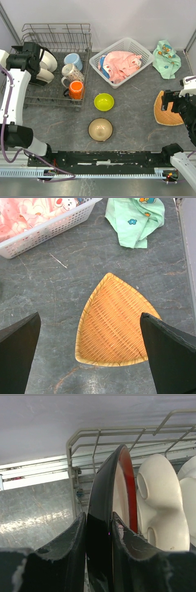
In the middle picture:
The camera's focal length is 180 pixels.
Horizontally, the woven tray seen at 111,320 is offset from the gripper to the right.
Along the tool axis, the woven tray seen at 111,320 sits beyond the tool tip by 149 mm.
